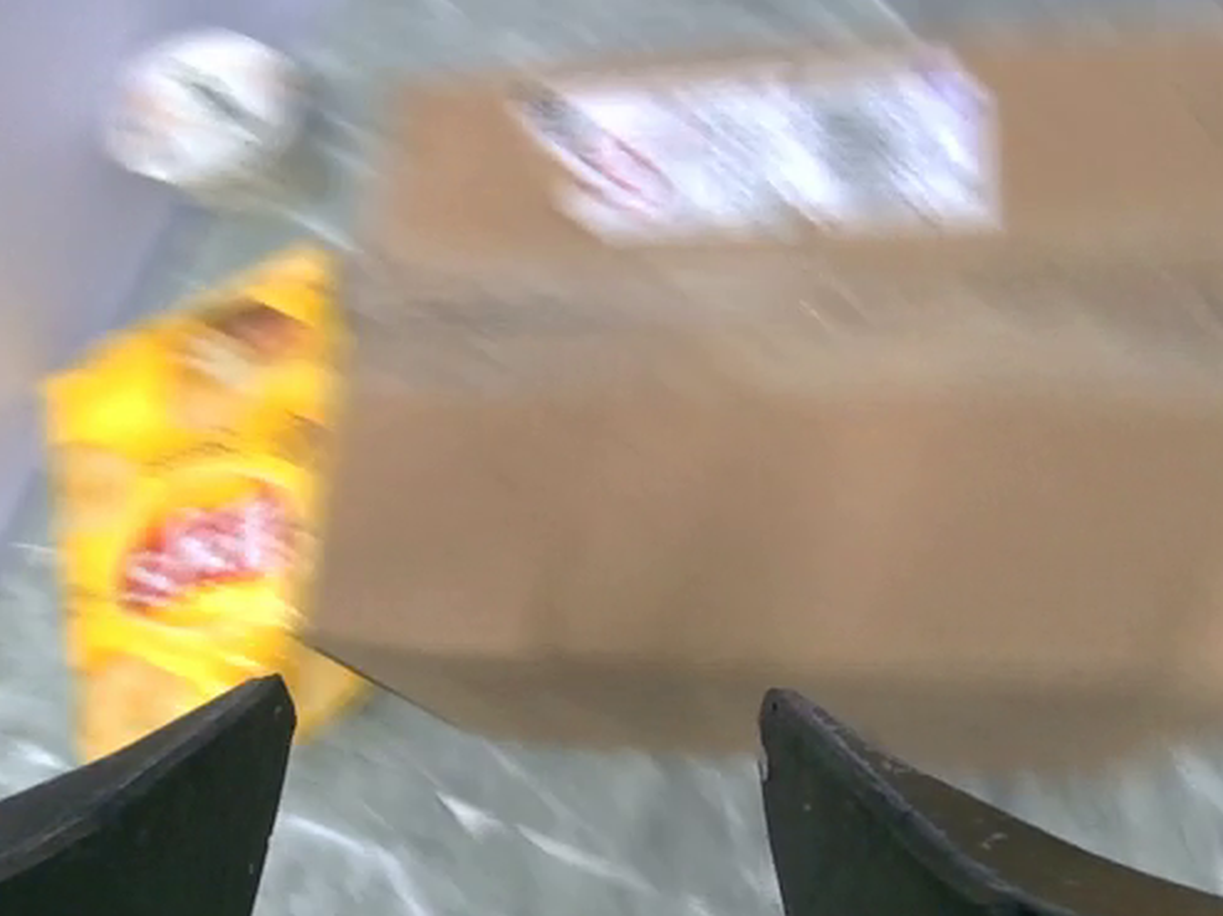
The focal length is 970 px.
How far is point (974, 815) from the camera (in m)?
0.09
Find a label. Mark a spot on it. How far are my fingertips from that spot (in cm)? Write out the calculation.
Where the fingertips would meet: at (520, 708), depth ≈ 14.9 cm
Label: at (862, 152), depth ≈ 26.3 cm
Forward = object depth - fingertip depth = 26.3 - 14.9 = 11.4 cm
Right of the fingertips ≈ 8.9 cm
Down from the fingertips ≈ -13.8 cm
Distance = √(forward² + right² + down²) = √(11.4² + 8.9² + (-13.8)²) = 20.0 cm
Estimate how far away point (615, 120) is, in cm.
28.0
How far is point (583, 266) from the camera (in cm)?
26.6
